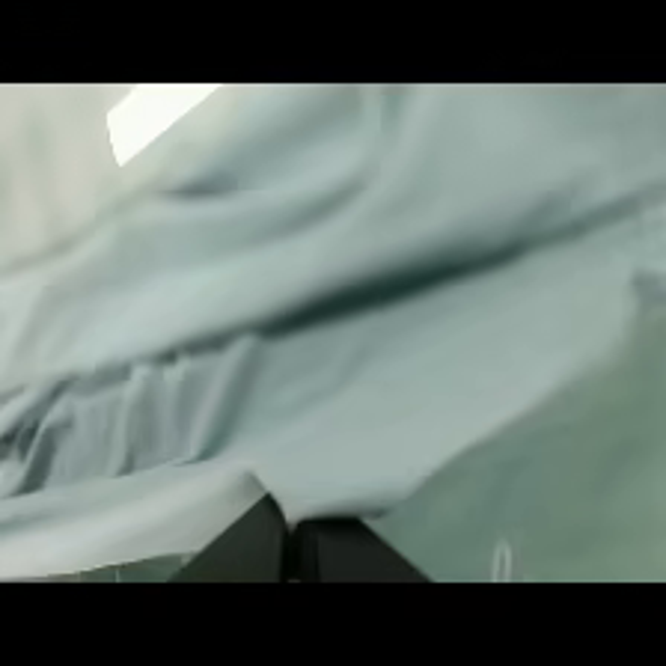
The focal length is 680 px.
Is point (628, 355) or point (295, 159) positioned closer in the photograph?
point (628, 355)

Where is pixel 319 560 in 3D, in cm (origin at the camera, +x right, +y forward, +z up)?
(0.7, 15.4, -4.3)

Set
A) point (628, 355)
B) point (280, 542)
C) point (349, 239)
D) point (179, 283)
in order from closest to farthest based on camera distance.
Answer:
point (280, 542) → point (628, 355) → point (349, 239) → point (179, 283)

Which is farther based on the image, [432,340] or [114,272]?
[114,272]

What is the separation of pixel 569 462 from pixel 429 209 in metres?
0.128

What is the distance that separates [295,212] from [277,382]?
0.311 feet

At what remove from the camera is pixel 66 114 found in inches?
19.94

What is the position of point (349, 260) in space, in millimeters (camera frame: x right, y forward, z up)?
(30, 343, 56)

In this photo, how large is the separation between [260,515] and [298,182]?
244mm

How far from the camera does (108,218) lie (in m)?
0.482

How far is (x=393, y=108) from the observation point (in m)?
0.324

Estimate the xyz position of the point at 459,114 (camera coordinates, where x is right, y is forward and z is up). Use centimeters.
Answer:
(7.5, 30.2, 11.4)

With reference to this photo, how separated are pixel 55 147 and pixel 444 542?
16.14 inches

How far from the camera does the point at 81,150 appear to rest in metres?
0.498

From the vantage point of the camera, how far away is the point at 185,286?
16.95 inches

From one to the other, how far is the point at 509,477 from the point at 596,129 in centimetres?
14.6

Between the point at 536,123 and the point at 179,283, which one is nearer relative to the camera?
the point at 536,123

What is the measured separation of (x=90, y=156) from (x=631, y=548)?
421mm

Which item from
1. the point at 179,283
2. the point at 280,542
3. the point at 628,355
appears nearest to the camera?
the point at 280,542

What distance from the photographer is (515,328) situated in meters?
0.299

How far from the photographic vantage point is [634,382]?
0.877ft

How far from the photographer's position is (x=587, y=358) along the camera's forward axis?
0.275 meters

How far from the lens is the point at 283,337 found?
15.02 inches
